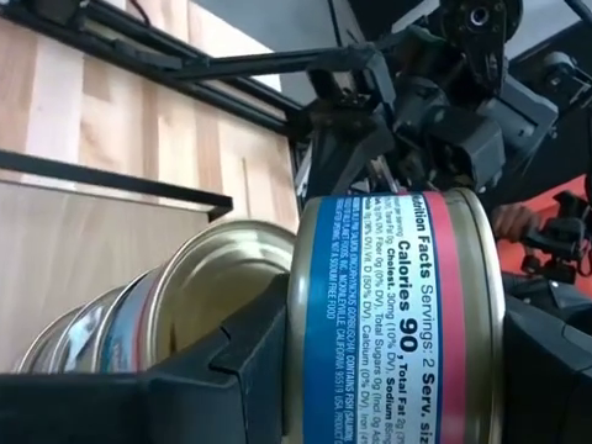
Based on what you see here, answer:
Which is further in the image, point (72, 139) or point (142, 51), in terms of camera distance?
point (142, 51)

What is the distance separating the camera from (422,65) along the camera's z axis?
12.51 inches

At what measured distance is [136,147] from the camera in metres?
0.494

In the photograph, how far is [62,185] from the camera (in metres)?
0.272

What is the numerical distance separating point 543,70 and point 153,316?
0.698 metres

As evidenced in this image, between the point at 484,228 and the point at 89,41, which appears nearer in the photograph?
the point at 484,228

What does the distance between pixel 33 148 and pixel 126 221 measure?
0.639ft

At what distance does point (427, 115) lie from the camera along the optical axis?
0.294 meters

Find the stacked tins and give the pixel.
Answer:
[193,302]

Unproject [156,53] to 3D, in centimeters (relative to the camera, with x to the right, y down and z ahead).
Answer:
(-18.4, -22.3, 55.1)

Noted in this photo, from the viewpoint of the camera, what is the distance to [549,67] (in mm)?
592

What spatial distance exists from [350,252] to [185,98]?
0.542 meters

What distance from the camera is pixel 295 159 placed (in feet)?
2.277

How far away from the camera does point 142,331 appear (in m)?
0.125

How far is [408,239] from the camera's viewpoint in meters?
0.089

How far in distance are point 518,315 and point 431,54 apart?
0.300 meters

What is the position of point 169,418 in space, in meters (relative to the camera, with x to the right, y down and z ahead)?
(-0.012, 0.019, 0.040)

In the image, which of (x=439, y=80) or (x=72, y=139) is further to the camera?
(x=72, y=139)
